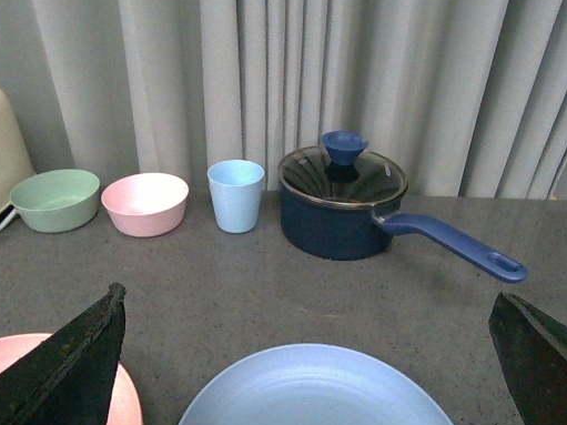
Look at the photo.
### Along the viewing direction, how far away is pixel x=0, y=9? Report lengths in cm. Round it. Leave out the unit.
59

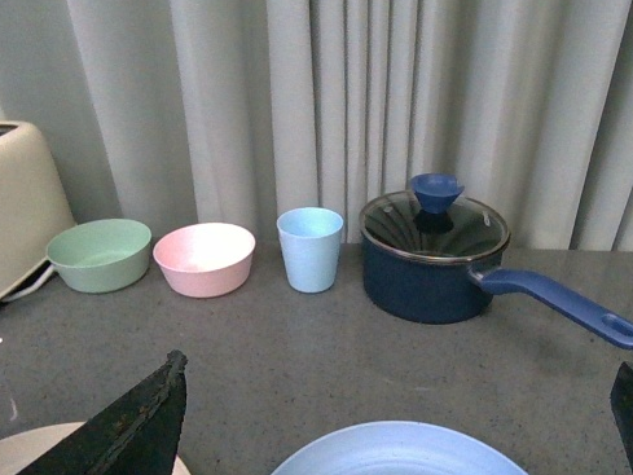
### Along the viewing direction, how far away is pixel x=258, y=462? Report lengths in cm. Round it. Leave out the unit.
40

